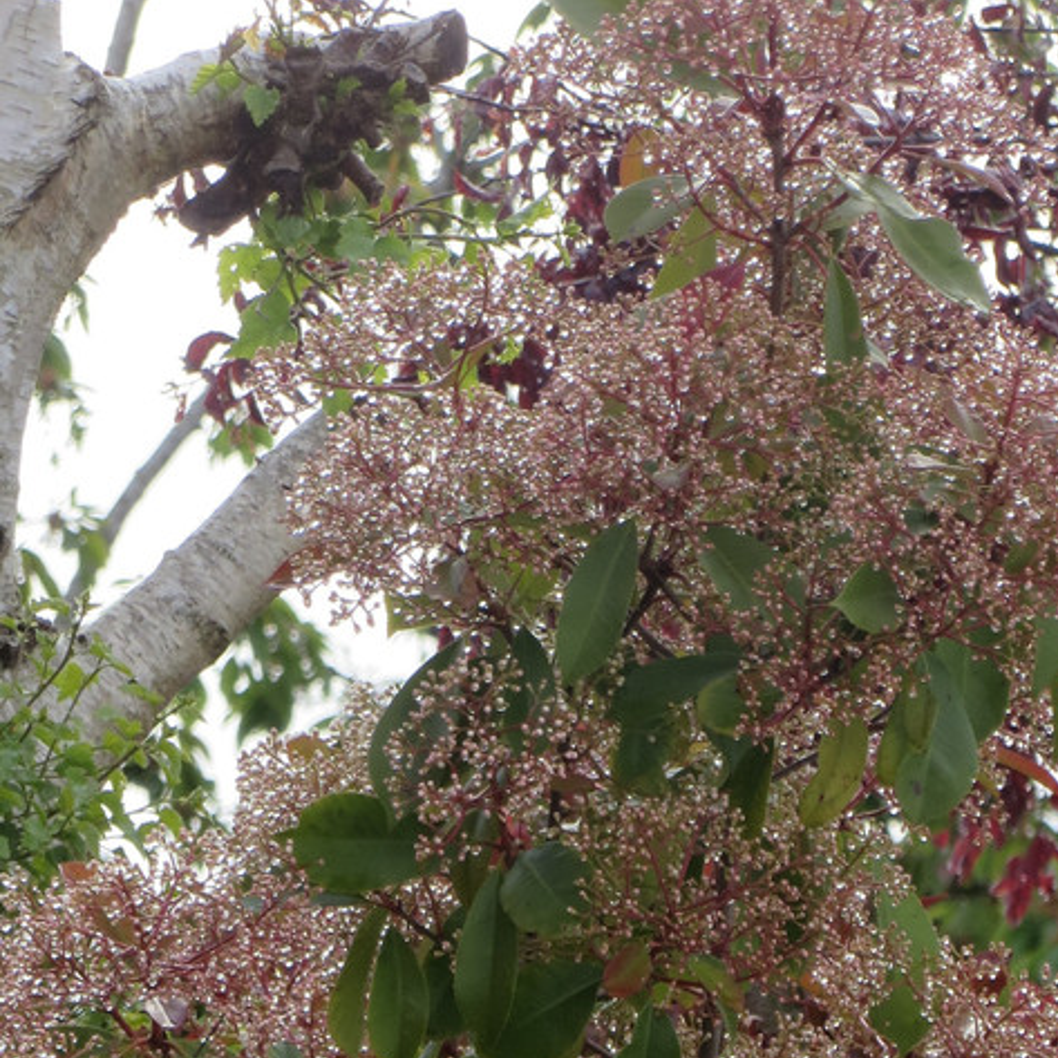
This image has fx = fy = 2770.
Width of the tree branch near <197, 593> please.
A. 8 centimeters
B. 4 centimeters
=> A.
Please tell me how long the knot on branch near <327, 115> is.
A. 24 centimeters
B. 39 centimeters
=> A.
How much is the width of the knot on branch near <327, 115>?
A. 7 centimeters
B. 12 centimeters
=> B.
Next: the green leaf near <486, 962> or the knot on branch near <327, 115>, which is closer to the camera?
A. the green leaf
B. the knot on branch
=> A.
